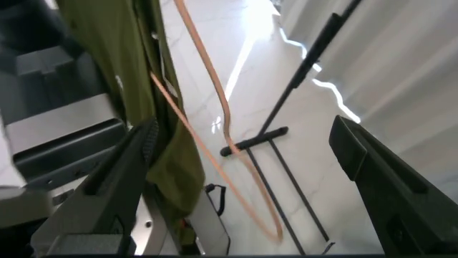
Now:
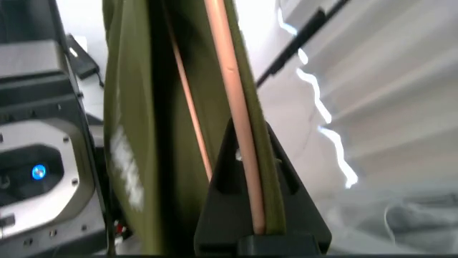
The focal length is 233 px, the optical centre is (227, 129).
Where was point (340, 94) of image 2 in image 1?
[364, 94]
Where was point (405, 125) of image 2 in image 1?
[444, 110]
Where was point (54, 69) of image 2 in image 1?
[109, 119]
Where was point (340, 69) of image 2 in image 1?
[357, 70]
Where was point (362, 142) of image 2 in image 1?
[400, 138]
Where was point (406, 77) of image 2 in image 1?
[432, 62]
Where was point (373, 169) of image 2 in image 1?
[421, 163]
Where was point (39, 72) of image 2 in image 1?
[97, 124]
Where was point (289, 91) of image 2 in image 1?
[310, 102]
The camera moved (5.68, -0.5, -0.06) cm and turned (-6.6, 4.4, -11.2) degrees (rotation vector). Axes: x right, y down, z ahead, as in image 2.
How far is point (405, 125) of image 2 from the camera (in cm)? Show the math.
Same point in image 1: (444, 110)
Lens distortion: too large to triangulate
Estimated depth ~ 107.4 cm
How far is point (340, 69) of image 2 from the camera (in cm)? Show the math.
Same point in image 1: (357, 70)
Lens distortion: small
With the camera's turn undone = (357, 70) rotated by (6.6, -4.4, 11.2) degrees = (349, 69)
Parallax in x = 349 - 340 = 9 px, too small to triangulate
Estimated depth ~ 133.3 cm
